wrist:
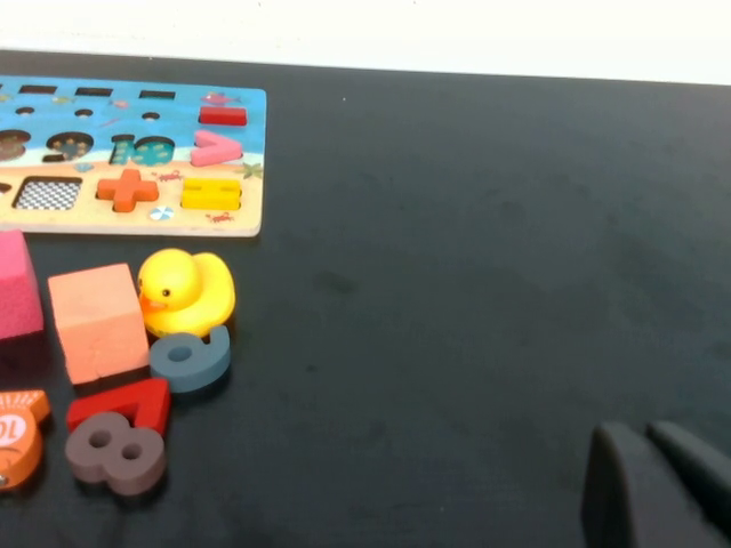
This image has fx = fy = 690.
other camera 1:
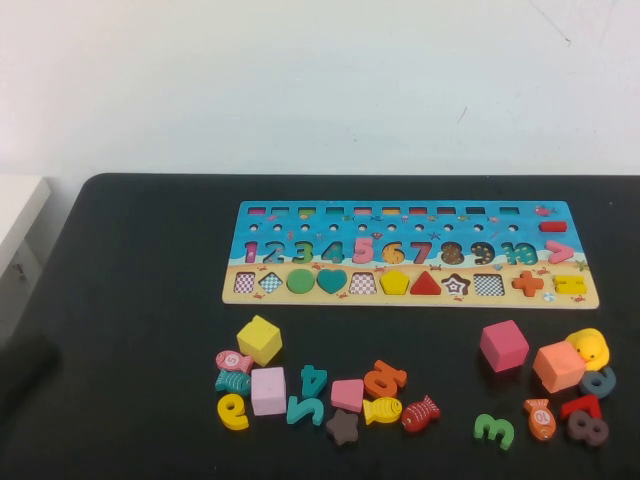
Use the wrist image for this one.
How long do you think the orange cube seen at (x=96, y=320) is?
1.7 inches

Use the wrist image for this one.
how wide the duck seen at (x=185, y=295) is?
1.5 inches

